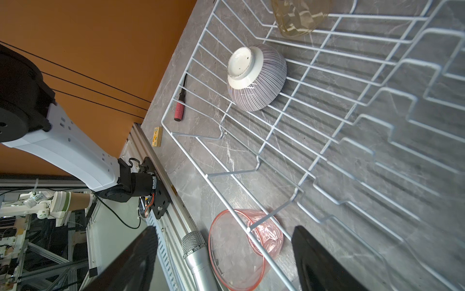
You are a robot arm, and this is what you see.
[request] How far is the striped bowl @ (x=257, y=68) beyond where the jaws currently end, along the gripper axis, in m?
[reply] 0.208 m.
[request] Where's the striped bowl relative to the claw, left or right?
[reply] Right.
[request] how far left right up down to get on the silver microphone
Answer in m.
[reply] 0.054 m to the left, 0.228 m down.
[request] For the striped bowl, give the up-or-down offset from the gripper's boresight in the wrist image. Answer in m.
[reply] 0.068 m up.
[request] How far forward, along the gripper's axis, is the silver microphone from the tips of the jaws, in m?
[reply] 0.116 m.
